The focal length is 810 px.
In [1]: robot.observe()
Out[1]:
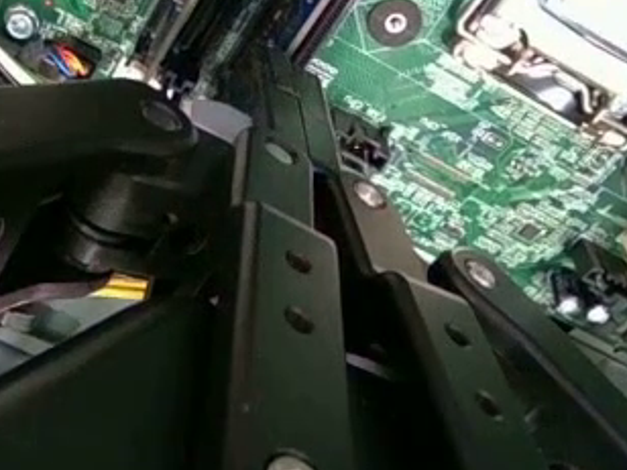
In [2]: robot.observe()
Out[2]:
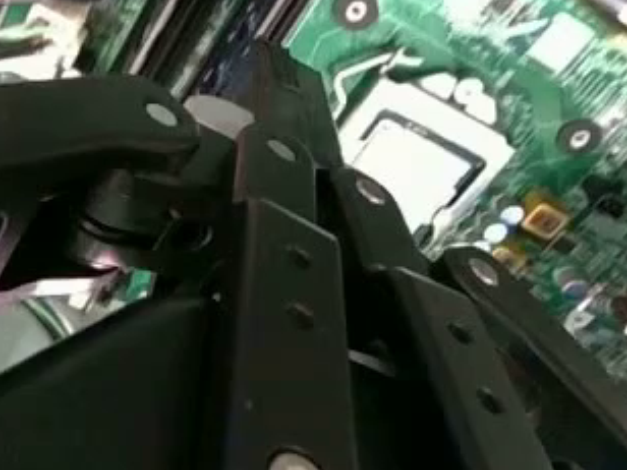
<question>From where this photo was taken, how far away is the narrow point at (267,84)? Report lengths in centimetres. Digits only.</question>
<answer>15.1</answer>
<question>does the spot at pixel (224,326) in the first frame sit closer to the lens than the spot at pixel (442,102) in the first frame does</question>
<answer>Yes.</answer>
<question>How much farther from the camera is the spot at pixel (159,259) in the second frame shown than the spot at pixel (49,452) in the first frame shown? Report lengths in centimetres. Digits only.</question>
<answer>5.0</answer>
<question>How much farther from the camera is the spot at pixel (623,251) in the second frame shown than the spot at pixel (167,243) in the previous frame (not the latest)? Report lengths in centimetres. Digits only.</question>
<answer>14.6</answer>
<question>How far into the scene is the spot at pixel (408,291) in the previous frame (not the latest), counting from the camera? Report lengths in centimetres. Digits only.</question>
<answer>10.5</answer>
